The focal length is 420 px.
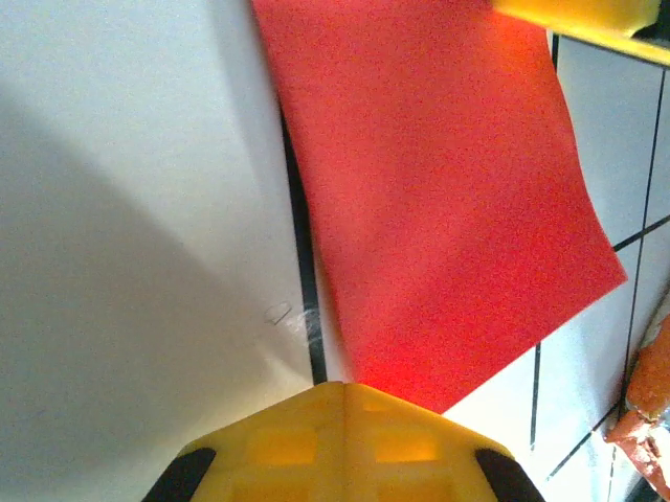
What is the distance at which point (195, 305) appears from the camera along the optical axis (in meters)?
0.075

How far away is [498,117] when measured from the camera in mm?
112

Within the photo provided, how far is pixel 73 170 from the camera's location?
0.196ft

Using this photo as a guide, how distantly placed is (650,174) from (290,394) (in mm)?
209

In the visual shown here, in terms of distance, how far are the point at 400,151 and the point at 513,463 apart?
6.5cm

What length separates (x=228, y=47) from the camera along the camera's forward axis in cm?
7.0

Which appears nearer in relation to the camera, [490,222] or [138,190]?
[138,190]

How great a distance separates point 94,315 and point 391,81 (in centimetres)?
7.3

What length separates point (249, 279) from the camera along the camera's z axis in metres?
0.080

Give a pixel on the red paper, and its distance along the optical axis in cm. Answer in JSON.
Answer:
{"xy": [440, 188], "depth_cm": 10.4}

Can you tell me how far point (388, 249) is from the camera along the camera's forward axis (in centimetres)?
9.8

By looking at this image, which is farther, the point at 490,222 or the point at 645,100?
the point at 645,100

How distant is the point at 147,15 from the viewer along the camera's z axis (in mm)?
62

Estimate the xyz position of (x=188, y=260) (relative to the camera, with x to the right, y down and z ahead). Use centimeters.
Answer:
(-2.5, 0.1, 7.2)

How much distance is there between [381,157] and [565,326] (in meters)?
0.130

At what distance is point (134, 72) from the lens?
0.062 metres

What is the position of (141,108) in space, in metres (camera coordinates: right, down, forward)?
(-0.030, -0.022, 0.064)
